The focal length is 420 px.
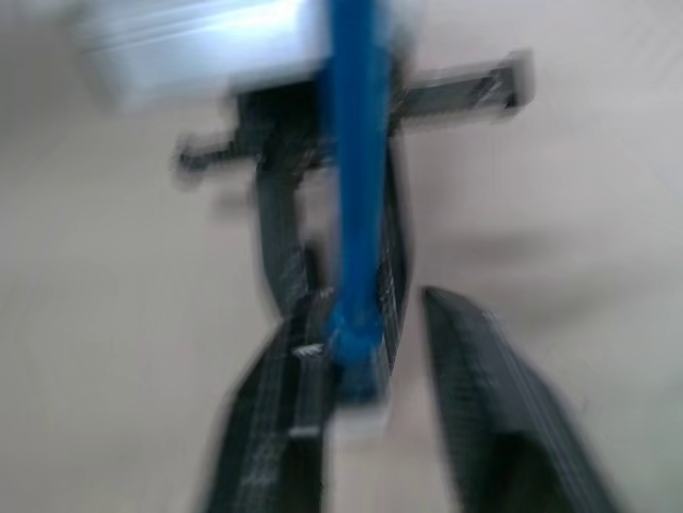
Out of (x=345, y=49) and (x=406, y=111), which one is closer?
(x=345, y=49)

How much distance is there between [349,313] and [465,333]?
2.4 cm

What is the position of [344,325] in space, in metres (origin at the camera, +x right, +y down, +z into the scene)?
(0.002, 0.014, 0.089)

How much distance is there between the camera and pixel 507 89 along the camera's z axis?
121 millimetres

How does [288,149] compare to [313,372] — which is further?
[288,149]

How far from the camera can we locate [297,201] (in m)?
0.123

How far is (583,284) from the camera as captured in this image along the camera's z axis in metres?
0.150

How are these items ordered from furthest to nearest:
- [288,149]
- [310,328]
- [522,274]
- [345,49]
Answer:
[522,274], [288,149], [310,328], [345,49]

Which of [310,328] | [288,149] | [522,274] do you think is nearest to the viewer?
[310,328]

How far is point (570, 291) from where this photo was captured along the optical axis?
14.9 centimetres

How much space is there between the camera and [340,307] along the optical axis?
88 mm

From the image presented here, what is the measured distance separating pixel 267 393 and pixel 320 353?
1.3cm

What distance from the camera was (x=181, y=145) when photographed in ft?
0.549

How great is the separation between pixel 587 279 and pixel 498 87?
0.079m

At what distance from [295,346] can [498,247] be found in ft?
0.351

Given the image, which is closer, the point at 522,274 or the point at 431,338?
the point at 431,338

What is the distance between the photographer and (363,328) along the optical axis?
90 millimetres

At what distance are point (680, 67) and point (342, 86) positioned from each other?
24.1cm

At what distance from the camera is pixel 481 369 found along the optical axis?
0.067 metres

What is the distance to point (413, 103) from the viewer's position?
125 mm

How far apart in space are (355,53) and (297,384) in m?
0.049

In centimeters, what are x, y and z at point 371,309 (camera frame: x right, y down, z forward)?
(0.8, 1.1, 8.9)

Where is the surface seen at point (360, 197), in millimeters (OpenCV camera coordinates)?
(4, -10, 69)
